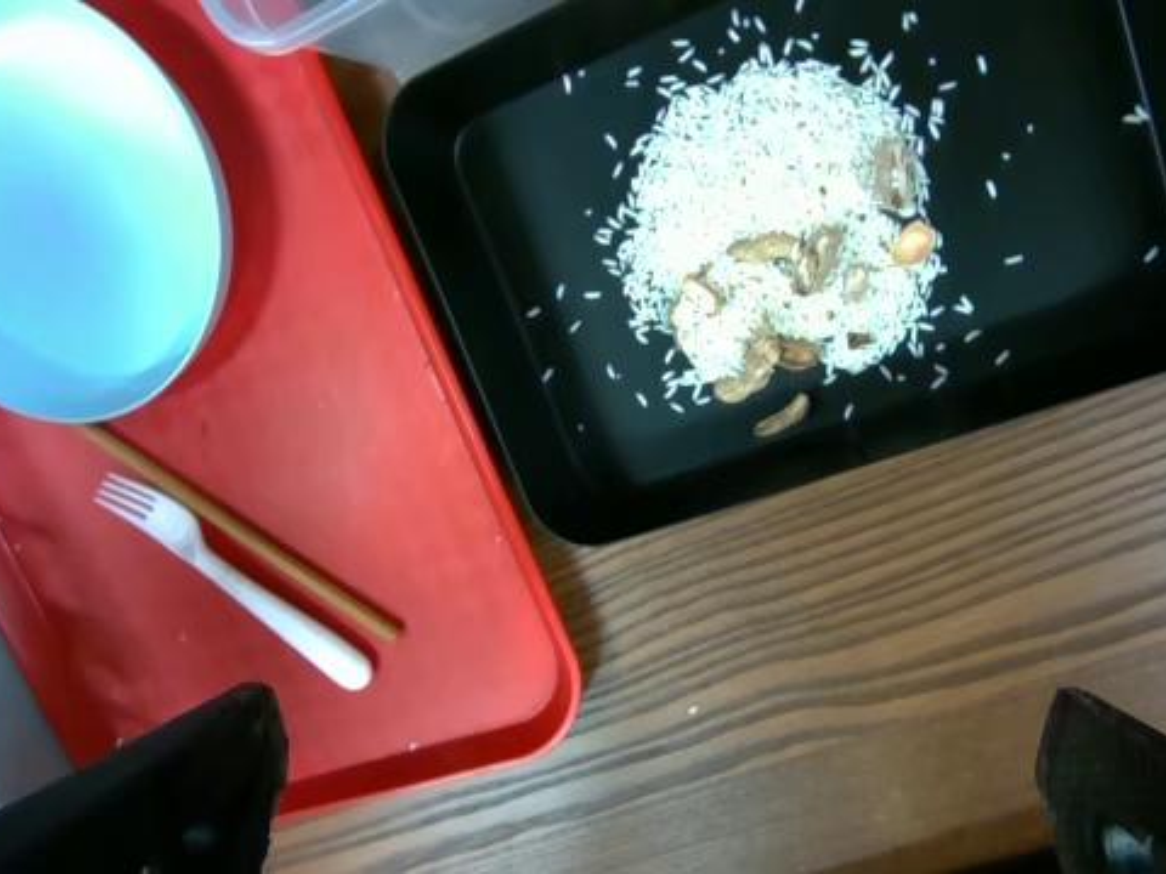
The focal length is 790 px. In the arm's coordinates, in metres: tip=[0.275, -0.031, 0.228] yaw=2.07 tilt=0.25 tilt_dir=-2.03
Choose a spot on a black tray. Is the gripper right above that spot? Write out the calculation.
Black tray: pixel (1118, 190)
Going straight down, the gripper lands at: (749, 396)
Gap right in the picture ≈ 0.130 m
Gap up in the picture ≈ 0.080 m
Picture right, in the arm's axes = (cos(yaw), sin(yaw)) = (cos(2.07), sin(2.07)) = (-0.479, 0.878)
Picture up, in the arm's axes = (-sin(yaw), cos(yaw)) = (-0.878, -0.479)
Move = gap right × picture right + gap up × picture up = 0.130 × (-0.479, 0.878) + 0.080 × (-0.878, -0.479) = (-0.133, 0.076) m
New position = tip + move = (0.275, -0.031) + (-0.133, 0.076) = (0.142, 0.045) m
Distance to move = √((-0.133)² + 0.076²) = 0.153 m
Lined up (within 0.02 m)? 0.153 ≥ 0.02, so no
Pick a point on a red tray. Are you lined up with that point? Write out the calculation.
Red tray: pixel (314, 426)
Going straight down, the gripper lands at: (749, 396)
Gap right in the picture ≈ -0.199 m
Gap up in the picture ≈ -0.022 m
Picture right, in the arm's axes = (cos(yaw), sin(yaw)) = (cos(2.07), sin(2.07)) = (-0.479, 0.878)
Picture up, in the arm's axes = (-sin(yaw), cos(yaw)) = (-0.878, -0.479)
Move = gap right × picture right + gap up × picture up = -0.199 × (-0.479, 0.878) + (-0.022) × (-0.878, -0.479) = (0.115, -0.164) m
New position = tip + move = (0.275, -0.031) + (0.115, -0.164) = (0.390, -0.195) m
Distance to move = √(0.115² + (-0.164)²) = 0.200 m
Lined up (within 0.02 m)? 0.200 ≥ 0.02, so no
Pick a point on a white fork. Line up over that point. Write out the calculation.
White fork: pixel (129, 498)
Going straight down, the gripper lands at: (749, 396)
Gap right in the picture ≈ -0.302 m
Gap up in the picture ≈ -0.062 m
Picture right, in the arm's axes = (cos(yaw), sin(yaw)) = (cos(2.07), sin(2.07)) = (-0.479, 0.878)
Picture up, in the arm's axes = (-sin(yaw), cos(yaw)) = (-0.878, -0.479)
Move = gap right × picture right + gap up × picture up = -0.302 × (-0.479, 0.878) + (-0.062) × (-0.878, -0.479) = (0.199, -0.235) m
New position = tip + move = (0.275, -0.031) + (0.199, -0.235) = (0.474, -0.266) m
Distance to move = √(0.199² + (-0.235)²) = 0.308 m
Lined up before moving (within 0.02 m)? 0.308 ≥ 0.02, so no
